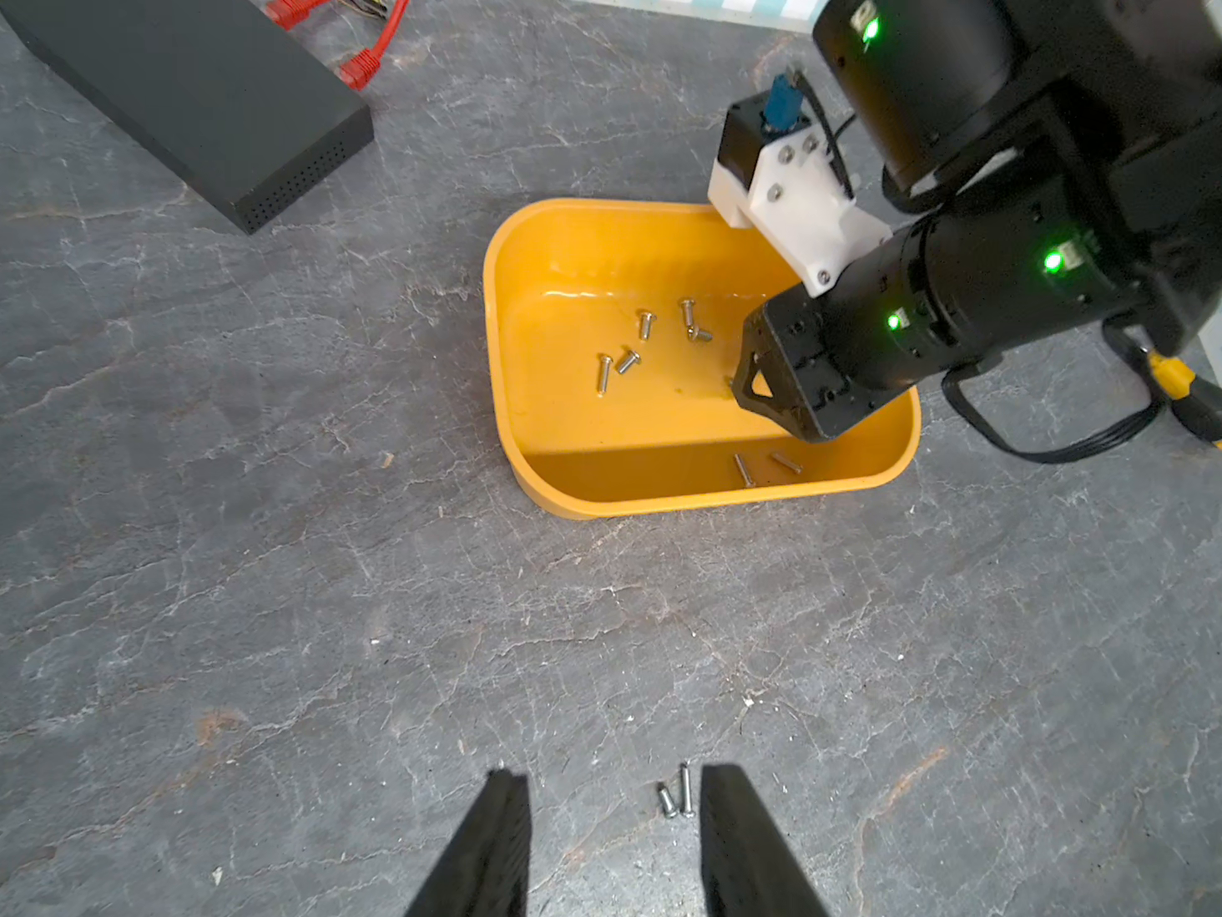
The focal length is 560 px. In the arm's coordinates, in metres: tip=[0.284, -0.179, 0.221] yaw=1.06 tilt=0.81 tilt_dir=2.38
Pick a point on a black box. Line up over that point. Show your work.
Black box: pixel (195, 74)
Where the gripper would land: (503, 720)
Offset right in the image ≈ -0.187 m
Offset up in the image ≈ 0.316 m
Image right, in the arm's axes = (cos(yaw), sin(yaw)) = (cos(1.06), sin(1.06)) = (0.489, 0.872)
Image up, in the arm's axes = (-sin(yaw), cos(yaw)) = (-0.872, 0.489)
Move = offset right · image right + offset up · image up = -0.187 · (0.489, 0.872) + 0.316 · (-0.872, 0.489) = (-0.367, -0.009) m
New position = tip + move = (0.284, -0.179) + (-0.367, -0.009) = (-0.083, -0.188) m
Length of the move = √((-0.367)² + (-0.009)²) = 0.367 m
Lined up before the move (within 0.02 m)? 0.367 ≥ 0.02, so no
